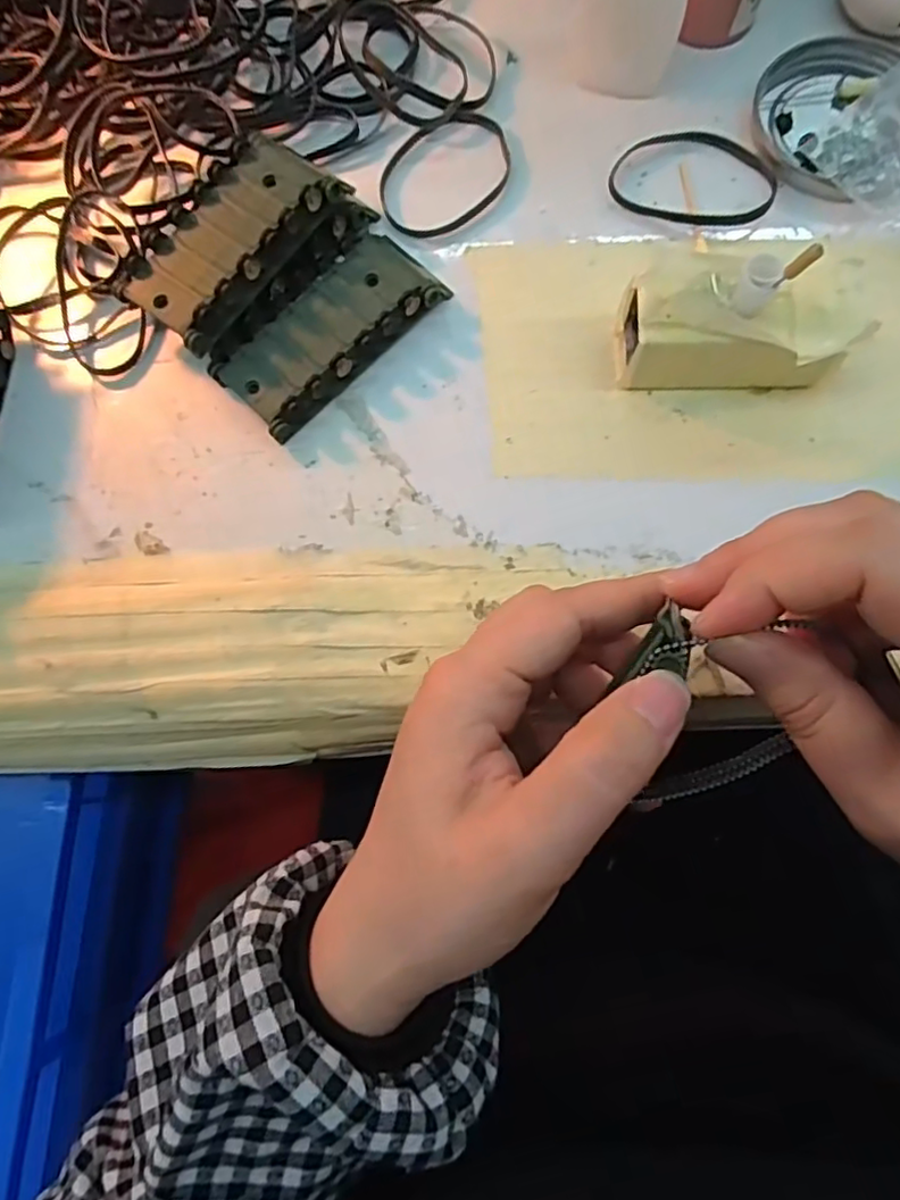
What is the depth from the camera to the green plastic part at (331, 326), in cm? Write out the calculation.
Edge pixels: (247, 406), (414, 259)
True span across the line of sight ≈ 9.0 cm
Span in pixels = √((414 - 247)² + (406 - 259)²) = 222 px
Focal length ≈ 680 px
Depth = focal length × true span / span in pixels = 680 × 9.0 / 222 = 27.6 cm
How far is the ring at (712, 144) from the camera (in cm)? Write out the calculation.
Edge pixels: (611, 167), (777, 194)
True span across the line of sight ≈ 7.3 cm
Span in pixels = √((777 - 611)² + (194 - 167)²) = 168 px
Depth = focal length × true span / span in pixels = 680 × 7.3 / 168 = 29.5 cm
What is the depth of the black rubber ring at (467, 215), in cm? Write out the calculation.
Edge pixels: (380, 176), (509, 176)
True span across the line of sight ≈ 5.7 cm
Span in pixels = 509 - 380 = 129 px
Depth = focal length × true span / span in pixels = 680 × 5.7 / 129 = 30.0 cm
